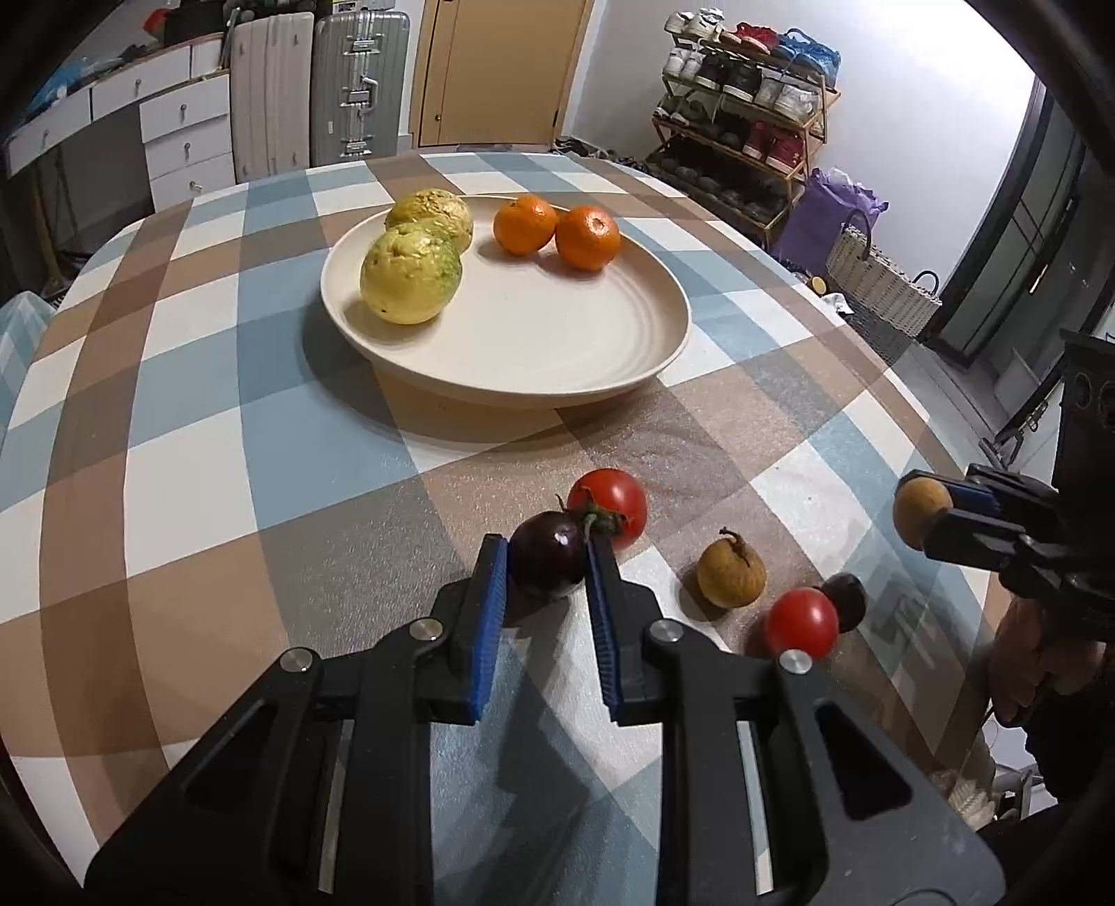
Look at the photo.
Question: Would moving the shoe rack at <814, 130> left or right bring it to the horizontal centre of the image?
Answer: Left.

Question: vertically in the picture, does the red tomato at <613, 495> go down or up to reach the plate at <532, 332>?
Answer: Up.

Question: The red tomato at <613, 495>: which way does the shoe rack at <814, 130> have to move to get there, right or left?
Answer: Left.

